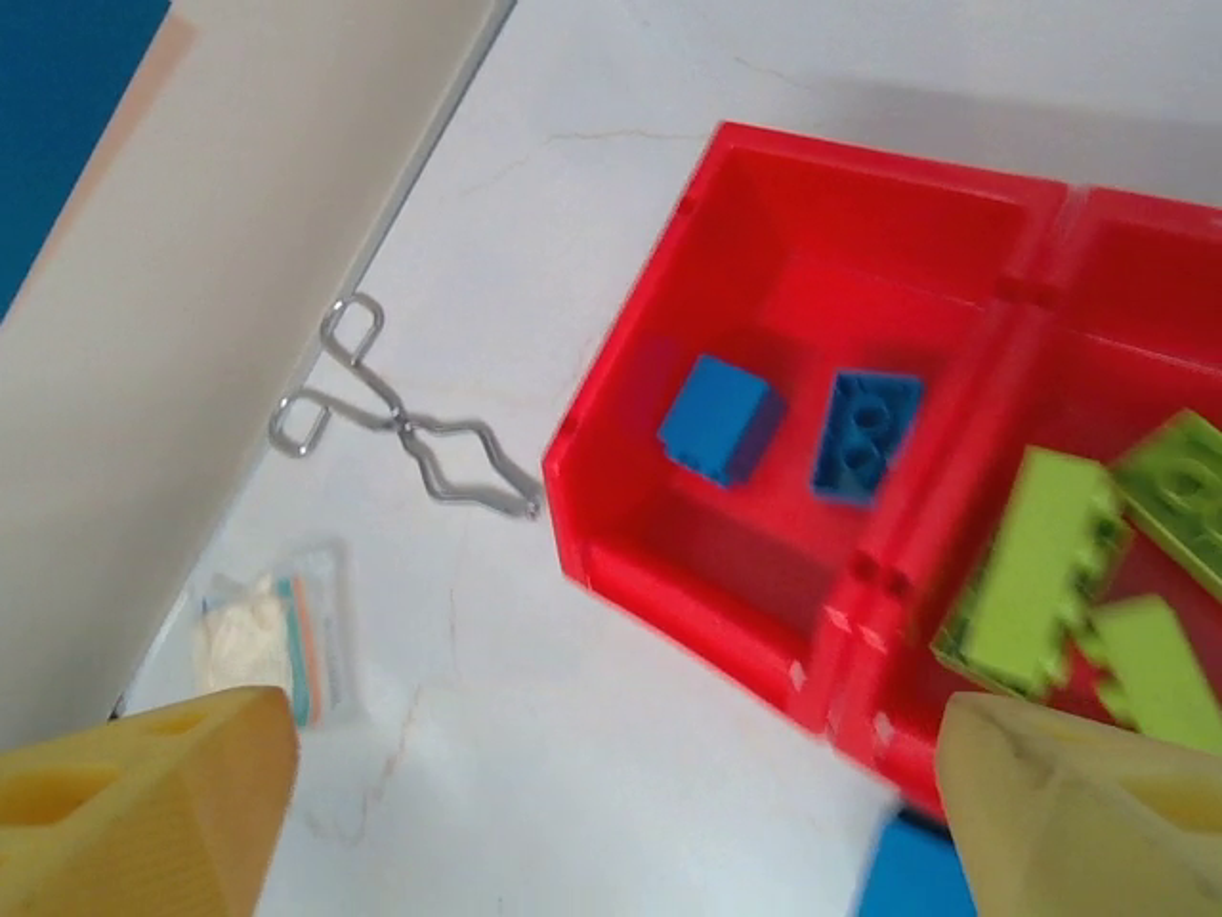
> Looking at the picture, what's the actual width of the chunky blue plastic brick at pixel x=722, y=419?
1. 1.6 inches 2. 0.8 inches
1
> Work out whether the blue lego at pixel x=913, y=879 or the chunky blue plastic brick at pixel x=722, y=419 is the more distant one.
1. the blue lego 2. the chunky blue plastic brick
2
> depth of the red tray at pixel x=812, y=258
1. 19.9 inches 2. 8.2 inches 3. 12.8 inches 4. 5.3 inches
3
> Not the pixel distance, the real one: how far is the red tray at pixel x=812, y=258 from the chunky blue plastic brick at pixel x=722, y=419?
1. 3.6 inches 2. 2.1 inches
1
